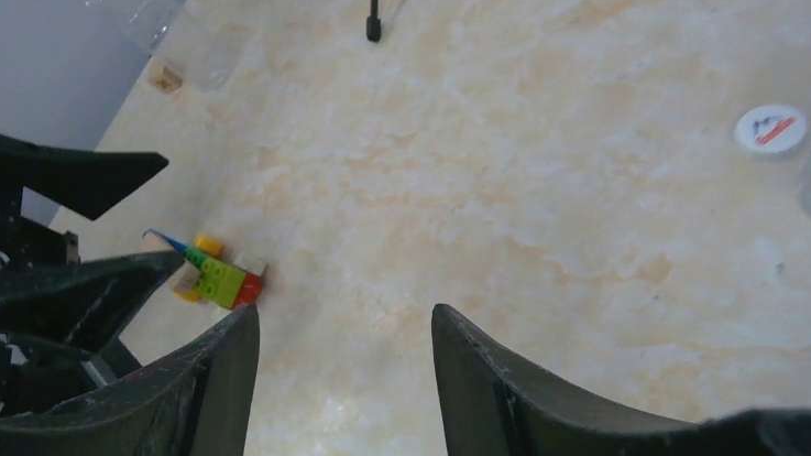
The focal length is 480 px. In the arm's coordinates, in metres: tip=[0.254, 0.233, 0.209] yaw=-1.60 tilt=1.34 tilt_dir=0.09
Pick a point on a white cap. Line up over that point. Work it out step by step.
White cap: pixel (771, 128)
Spot straight below the gripper: (494, 394)
Error right in the picture: about 0.180 m
Error up in the picture: about 0.132 m
Picture right, in the arm's axes = (cos(yaw), sin(yaw)) = (cos(-1.60), sin(-1.60)) = (-0.029, -1.000)
Picture up, in the arm's axes = (-sin(yaw), cos(yaw)) = (1.000, -0.029)
Move = error right * picture right + error up * picture up = 0.180 * (-0.029, -1.000) + 0.132 * (1.000, -0.029) = (0.127, -0.184) m
Target = tip + move = (0.254, 0.233) + (0.127, -0.184) = (0.381, 0.049) m
Length of the move = sqrt(0.127^2 + (-0.184)^2) = 0.224 m
Lined up to begin with (within 0.02 m)? 0.224 >= 0.02, so no
